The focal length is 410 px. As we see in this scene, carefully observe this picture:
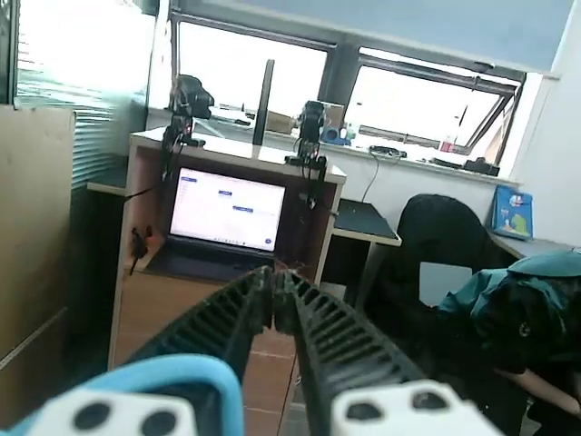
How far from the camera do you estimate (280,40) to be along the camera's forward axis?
2230mm

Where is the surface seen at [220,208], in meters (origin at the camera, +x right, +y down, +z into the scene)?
(-0.266, -0.033, 1.375)

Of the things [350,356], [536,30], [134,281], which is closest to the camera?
[350,356]

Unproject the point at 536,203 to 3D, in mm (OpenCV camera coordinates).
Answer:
(1388, -90, 2409)

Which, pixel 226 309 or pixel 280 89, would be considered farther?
pixel 280 89

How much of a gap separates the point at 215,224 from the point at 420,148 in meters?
1.554

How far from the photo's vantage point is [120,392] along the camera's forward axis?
76 millimetres

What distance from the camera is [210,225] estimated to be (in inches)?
54.51

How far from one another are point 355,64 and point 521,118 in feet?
3.209

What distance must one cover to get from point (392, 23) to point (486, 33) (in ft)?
1.609

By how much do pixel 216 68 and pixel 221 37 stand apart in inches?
6.27

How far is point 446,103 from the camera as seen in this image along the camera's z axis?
240.3 cm

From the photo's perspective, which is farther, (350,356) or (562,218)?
(562,218)

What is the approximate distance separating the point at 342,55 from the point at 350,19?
198 mm

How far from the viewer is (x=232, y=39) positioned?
7.279ft

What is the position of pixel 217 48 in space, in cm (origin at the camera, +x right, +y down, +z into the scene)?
(-44.4, -92.2, 222.9)

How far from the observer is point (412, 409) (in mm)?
75

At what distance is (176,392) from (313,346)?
0.107ft

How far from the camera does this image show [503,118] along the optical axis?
2426mm

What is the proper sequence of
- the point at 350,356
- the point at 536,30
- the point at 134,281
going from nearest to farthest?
the point at 350,356 → the point at 134,281 → the point at 536,30

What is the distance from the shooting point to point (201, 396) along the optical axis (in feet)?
0.271

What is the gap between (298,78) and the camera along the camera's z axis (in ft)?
7.551
